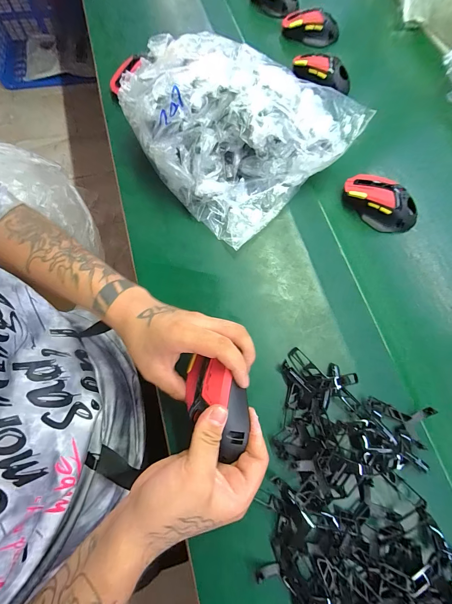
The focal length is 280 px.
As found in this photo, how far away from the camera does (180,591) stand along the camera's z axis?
0.818m

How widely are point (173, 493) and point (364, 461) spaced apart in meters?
0.218

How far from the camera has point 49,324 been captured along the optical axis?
318mm

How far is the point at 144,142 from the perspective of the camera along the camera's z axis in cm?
40.5

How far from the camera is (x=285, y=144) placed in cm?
39.2

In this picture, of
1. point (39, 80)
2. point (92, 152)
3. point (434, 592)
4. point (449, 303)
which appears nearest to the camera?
point (434, 592)

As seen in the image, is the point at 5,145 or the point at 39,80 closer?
the point at 5,145

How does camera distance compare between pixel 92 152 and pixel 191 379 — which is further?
pixel 92 152

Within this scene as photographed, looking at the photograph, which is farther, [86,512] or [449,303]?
[449,303]

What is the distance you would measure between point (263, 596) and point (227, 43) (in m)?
0.679

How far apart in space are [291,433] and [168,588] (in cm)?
88.4

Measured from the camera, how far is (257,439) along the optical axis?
257 mm

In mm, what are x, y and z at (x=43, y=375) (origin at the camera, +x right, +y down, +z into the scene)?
(-186, 75, 285)

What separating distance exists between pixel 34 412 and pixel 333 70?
0.677 meters

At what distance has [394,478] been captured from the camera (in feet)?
1.003

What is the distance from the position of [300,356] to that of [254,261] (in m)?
0.147

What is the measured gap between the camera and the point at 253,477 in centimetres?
24.4

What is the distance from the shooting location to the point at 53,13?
1360 mm

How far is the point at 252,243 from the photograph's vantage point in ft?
1.353

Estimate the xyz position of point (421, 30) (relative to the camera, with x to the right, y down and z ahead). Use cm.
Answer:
(40.5, -56.2, 57.8)

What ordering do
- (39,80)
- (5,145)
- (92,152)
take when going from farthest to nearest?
(39,80), (92,152), (5,145)

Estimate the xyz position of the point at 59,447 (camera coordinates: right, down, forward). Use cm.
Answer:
(-16.0, 13.9, 26.7)

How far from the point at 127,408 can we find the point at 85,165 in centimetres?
136.6
